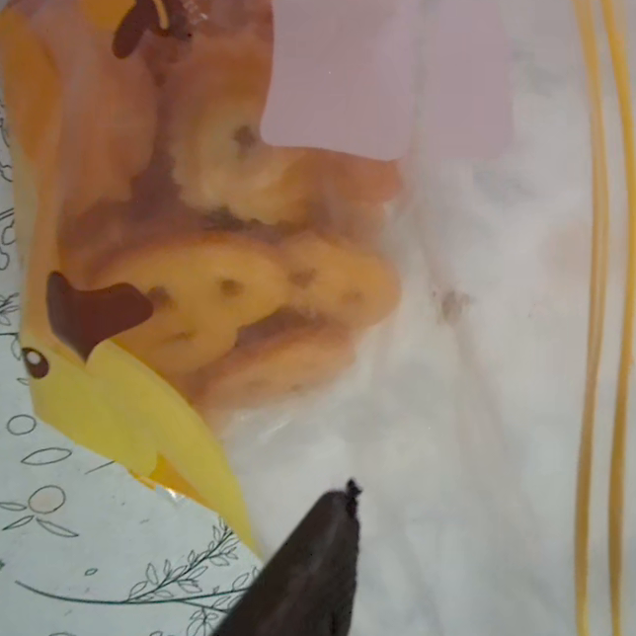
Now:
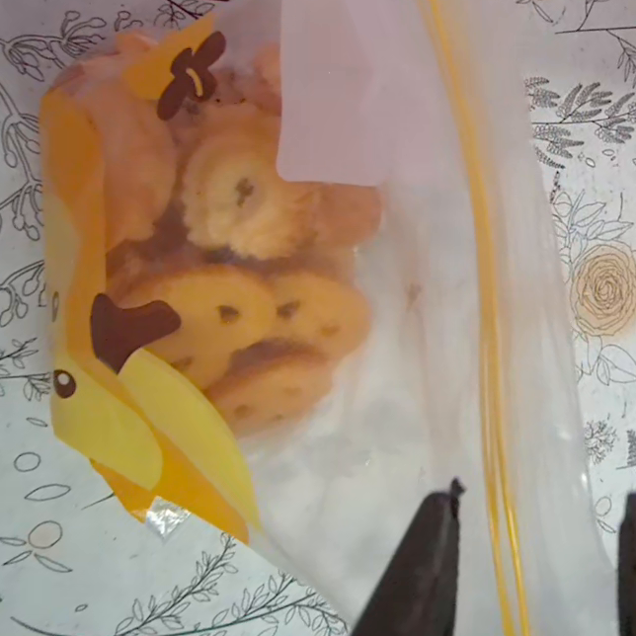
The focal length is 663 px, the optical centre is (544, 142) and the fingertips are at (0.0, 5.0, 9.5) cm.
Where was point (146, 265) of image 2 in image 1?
[130, 229]
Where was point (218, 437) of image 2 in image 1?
[195, 433]
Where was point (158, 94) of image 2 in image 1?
[116, 24]
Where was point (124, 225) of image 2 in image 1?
[93, 186]
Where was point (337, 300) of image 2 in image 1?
[358, 268]
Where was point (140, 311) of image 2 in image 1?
[104, 294]
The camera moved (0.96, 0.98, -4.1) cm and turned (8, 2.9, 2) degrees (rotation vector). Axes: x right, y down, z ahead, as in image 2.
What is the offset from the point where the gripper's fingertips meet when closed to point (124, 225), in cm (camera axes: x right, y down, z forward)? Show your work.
Same point in image 1: (93, 186)
Lens distortion: small
Without the rotation = (93, 186) rotated by (-8, -2.9, -2) degrees = (35, 301)
Disparity in x = 35 − 124 = -89 px
Pixels from centre = 35 − 544 = -509 px
Depth = (focal length × move right − pixels from centre × move ahead) ÷ disparity = (663 × 0.96 − (-509) × (-4.1)) ÷ (-89) = (636.48 − 2086.9) ÷ (-89) = -1450.42 ÷ (-89) = 16.3 cm
Right of the camera = (x − centre x) × depth ÷ focal length = (124 − 544) × 16.3 ÷ 663 = -10.3 cm
Down from the camera = (y − centre y) × depth ÷ focal length = (225 − 142) × 16.3 ÷ 663 = 2.0 cm
From the fingertips = (right, down, depth) − fingertips = (-10.3, 2.0, 16.3) − (0.0, 5.0, 9.5) = (-10.3, -3.0, 6.8) cm
Between the fingers? no
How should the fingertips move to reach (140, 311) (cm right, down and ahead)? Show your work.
Same point in image 1: (104, 294)
Lens distortion: small
Without the rotation = (104, 294) rotated by (-8, -2.9, -2) degrees = (40, 421)
Disparity in y = 421 − 311 = 110 px
Pixels from centre = 421 − 142 = 279 px
Depth = (focal length × move down − pixels from centre × move ahead) ÷ disparity = (663 × 0.98 − 279 × (-4.1)) ÷ 110 = (649.74 − (-1143.9)) ÷ 110 = 1793.64 ÷ 110 = 16.3 cm
Right of the camera ≈ -9.9 cm
Down from the camera ≈ 3.9 cm
From the fingertips = (right, down, depth) − fingertips = (-9.9, 3.9, 16.3) − (0.0, 5.0, 9.5) = (-9.9, -1.1, 6.8) cm
Between the fingers? no
